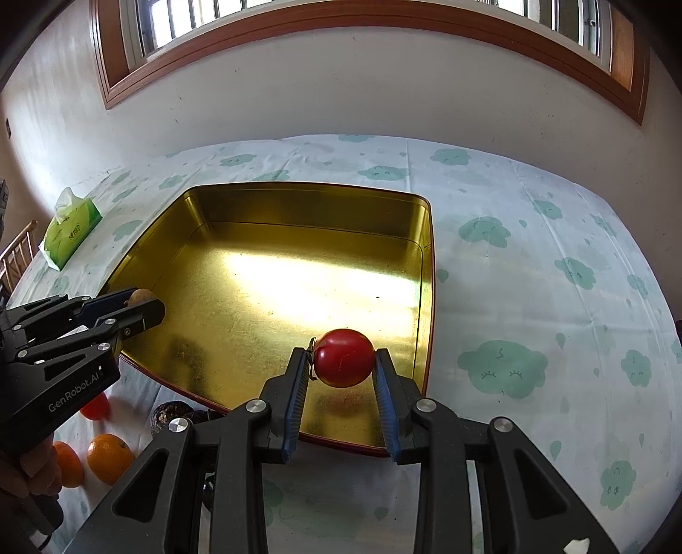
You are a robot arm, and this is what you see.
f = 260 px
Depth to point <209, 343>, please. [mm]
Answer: 172 millimeters
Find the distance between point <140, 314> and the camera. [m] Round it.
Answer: 0.13 meters
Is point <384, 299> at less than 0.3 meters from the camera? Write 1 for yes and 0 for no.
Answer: 1
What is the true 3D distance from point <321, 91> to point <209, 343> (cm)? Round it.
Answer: 52 centimeters
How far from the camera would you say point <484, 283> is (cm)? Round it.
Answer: 19 centimeters
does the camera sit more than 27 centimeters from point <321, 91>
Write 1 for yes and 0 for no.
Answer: 1
